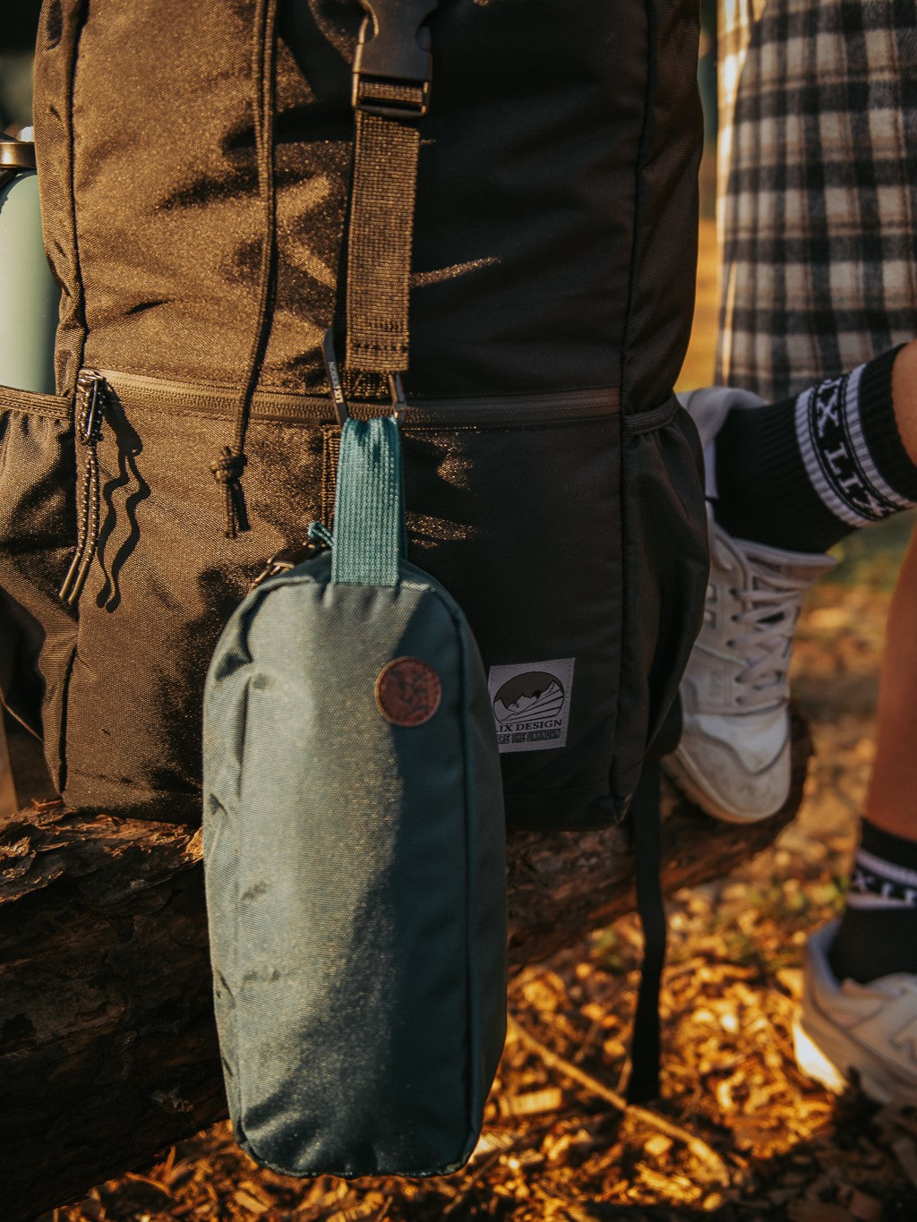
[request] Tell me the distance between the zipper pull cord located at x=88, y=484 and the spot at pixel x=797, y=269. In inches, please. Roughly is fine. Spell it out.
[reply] seventeen inches
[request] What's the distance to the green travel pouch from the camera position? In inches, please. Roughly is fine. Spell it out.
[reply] twenty-four inches
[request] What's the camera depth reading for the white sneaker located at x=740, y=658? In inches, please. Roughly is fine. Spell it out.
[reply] thirty-four inches
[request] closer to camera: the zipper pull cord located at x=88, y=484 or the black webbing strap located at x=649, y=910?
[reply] the zipper pull cord
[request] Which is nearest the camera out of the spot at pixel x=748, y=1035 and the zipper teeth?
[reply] the zipper teeth
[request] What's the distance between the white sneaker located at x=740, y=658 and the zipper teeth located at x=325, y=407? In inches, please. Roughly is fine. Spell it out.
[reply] twelve inches
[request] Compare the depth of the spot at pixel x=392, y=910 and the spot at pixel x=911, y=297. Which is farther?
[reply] the spot at pixel x=911, y=297
